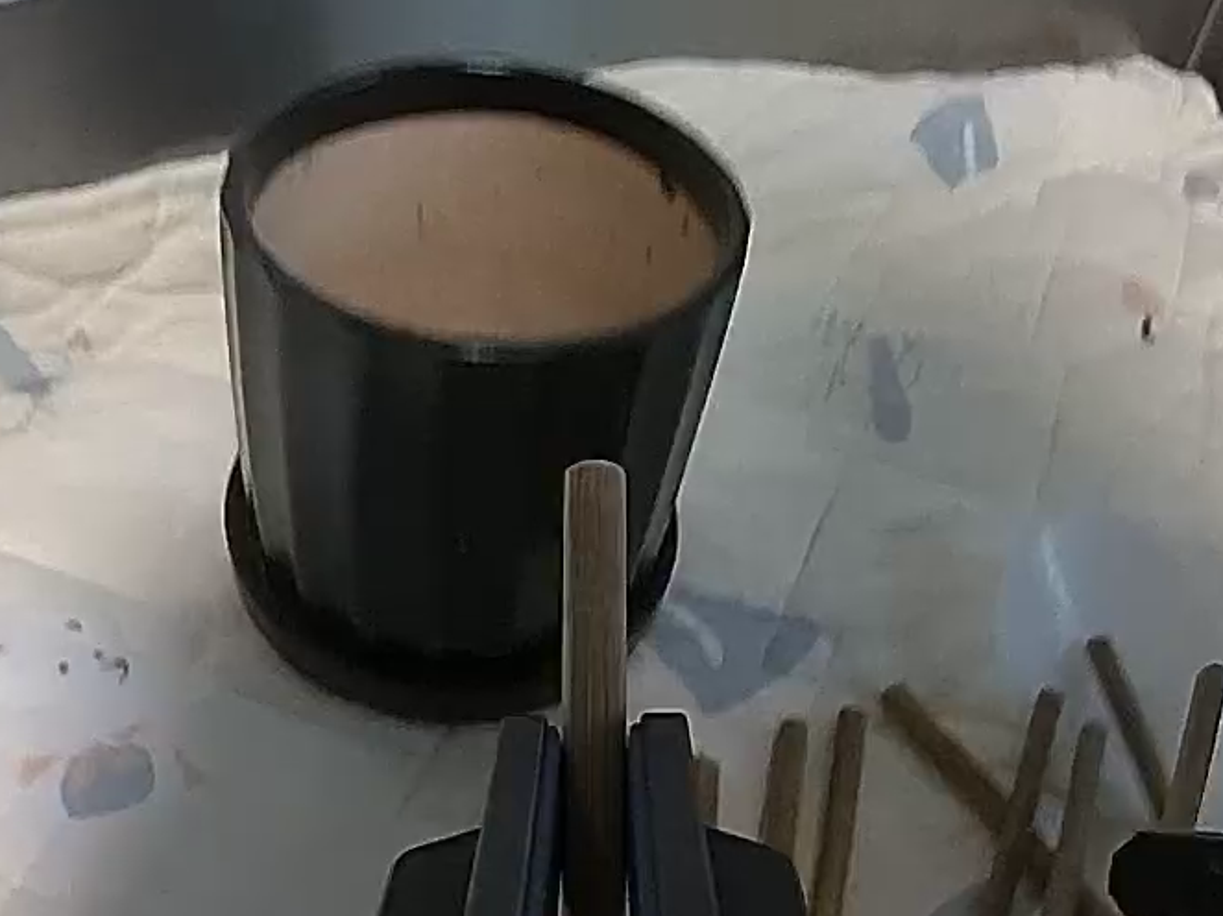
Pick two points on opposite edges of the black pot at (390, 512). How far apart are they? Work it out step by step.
Actual size ≈ 14.8 cm
Edges: (485, 67), (485, 717)
Size in pixels = 717 − 67 = 650 px
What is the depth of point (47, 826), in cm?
21.7
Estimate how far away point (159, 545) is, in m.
0.272
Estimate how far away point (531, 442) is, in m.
0.199
